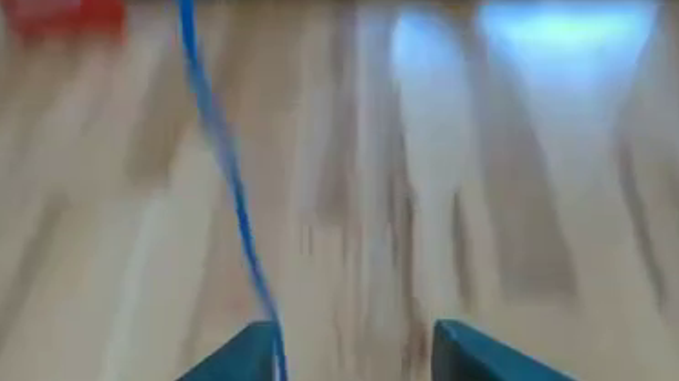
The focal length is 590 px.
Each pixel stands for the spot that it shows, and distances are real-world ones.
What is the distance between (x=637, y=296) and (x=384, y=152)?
185 millimetres

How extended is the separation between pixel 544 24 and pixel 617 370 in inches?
13.18

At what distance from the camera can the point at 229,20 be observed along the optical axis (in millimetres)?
558

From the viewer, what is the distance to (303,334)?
32.6 centimetres

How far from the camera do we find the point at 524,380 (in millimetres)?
77

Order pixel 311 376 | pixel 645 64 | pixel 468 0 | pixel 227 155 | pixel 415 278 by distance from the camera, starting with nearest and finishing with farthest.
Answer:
pixel 311 376, pixel 415 278, pixel 227 155, pixel 645 64, pixel 468 0

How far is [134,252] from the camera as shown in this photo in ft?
1.200

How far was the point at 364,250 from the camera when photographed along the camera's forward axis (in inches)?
14.47

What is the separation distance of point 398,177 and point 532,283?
11.4 cm

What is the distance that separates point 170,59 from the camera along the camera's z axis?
1.693ft

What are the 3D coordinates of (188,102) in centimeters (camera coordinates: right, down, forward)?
(-12.1, -6.9, 47.3)

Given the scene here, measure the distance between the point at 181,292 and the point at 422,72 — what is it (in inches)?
10.72

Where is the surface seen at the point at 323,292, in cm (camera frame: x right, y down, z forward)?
(-1.0, 6.0, 34.5)

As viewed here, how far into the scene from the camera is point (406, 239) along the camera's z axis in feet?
1.226

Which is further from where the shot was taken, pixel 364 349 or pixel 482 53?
pixel 482 53

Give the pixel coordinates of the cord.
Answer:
(241, 230)

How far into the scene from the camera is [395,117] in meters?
0.458

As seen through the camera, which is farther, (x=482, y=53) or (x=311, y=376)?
(x=482, y=53)
